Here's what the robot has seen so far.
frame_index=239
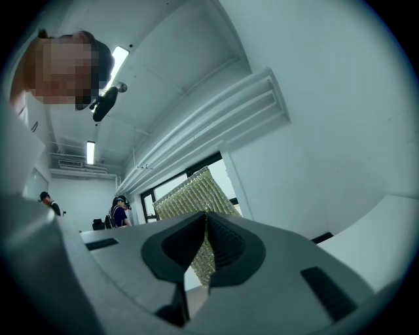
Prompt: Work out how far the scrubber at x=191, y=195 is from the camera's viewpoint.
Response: 0.13 m

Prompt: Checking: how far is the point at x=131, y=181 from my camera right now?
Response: 2.31 m

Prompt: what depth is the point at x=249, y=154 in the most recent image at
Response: 1.23 m

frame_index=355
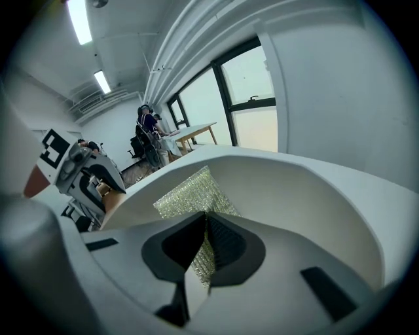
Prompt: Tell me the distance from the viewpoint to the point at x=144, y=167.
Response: 3.01 m

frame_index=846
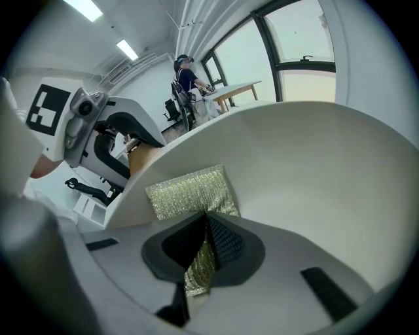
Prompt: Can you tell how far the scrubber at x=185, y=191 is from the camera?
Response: 0.13 m

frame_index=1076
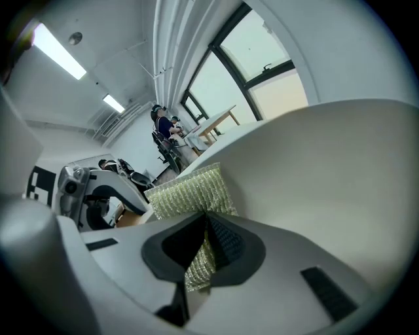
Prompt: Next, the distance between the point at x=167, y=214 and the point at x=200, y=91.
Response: 2.76 m

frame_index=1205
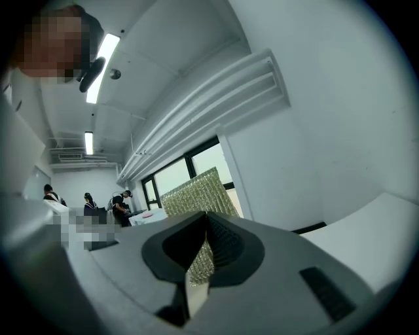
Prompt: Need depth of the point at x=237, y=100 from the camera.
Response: 1.20 m

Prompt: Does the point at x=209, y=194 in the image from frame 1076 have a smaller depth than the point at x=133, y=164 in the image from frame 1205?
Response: yes

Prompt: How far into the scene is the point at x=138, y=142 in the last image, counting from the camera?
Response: 2.60 m

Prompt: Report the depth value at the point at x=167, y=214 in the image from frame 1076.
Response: 0.12 m

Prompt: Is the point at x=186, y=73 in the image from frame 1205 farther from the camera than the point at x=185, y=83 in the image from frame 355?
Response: no

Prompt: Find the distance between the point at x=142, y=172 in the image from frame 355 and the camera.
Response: 2.77 m

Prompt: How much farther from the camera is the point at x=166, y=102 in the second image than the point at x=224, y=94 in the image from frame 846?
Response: 1.90 m

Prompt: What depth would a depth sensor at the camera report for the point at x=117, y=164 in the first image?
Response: 3.18 m

